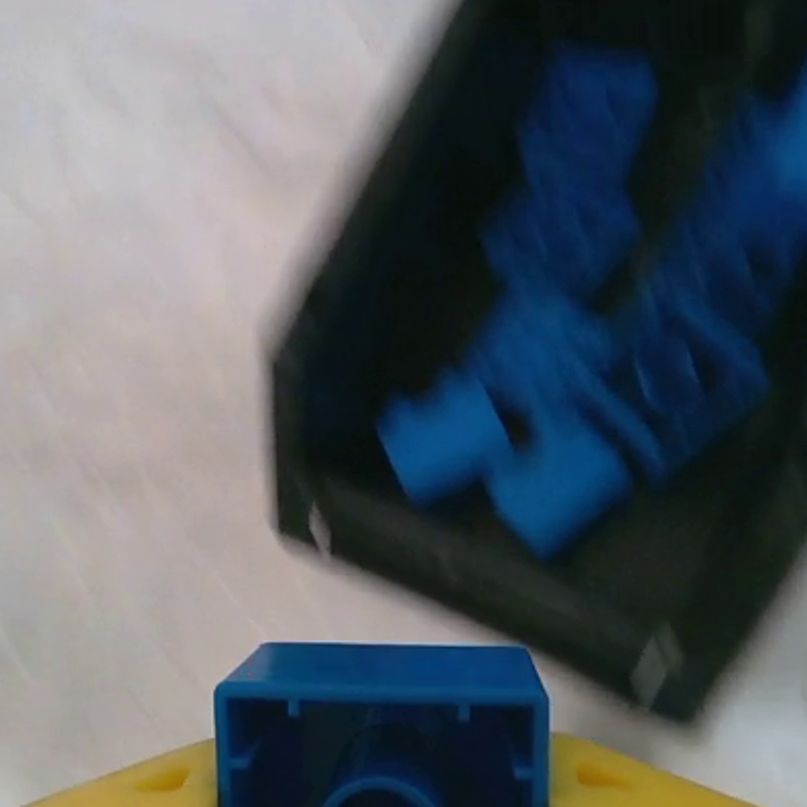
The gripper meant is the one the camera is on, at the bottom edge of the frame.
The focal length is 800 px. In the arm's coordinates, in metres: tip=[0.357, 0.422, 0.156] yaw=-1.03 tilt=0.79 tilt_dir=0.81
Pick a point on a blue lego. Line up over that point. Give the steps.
Blue lego: pixel (385, 771)
Going straight down, the gripper lands at: (381, 781)
Gap right in the picture ≈ 0.006 m
Gap up in the picture ≈ 0.002 m
Picture right, in the arm's axes = (cos(yaw), sin(yaw)) = (cos(-1.03), sin(-1.03)) = (0.515, -0.857)
Picture up, in the arm's axes = (-sin(yaw), cos(yaw)) = (0.857, 0.515)
Move = gap right × picture right + gap up × picture up = 0.006 × (0.515, -0.857) + 0.002 × (0.857, 0.515) = (0.005, -0.004) m
Target = tip + move = (0.357, 0.422) + (0.005, -0.004) = (0.362, 0.418) m
Length of the move = √(0.005² + (-0.004)²) = 0.006 m
Lined up already (within 0.02 m)? 0.006 < 0.02, so yes
